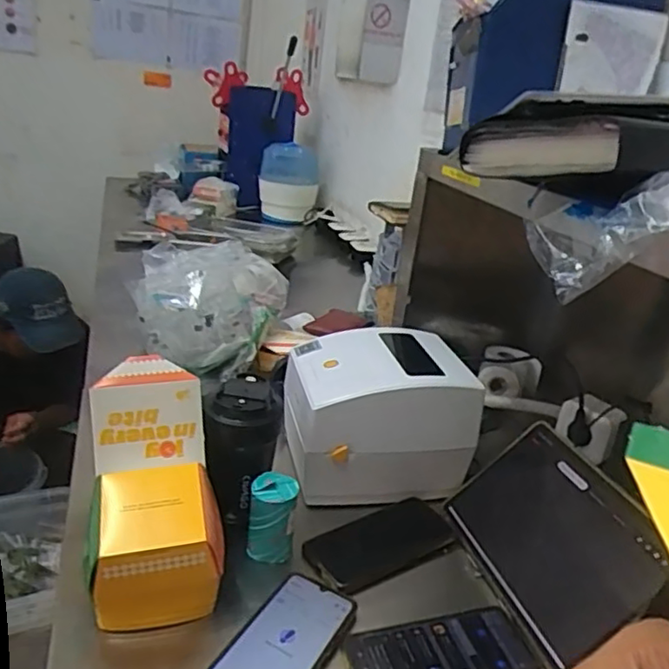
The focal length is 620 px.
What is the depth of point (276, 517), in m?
0.65
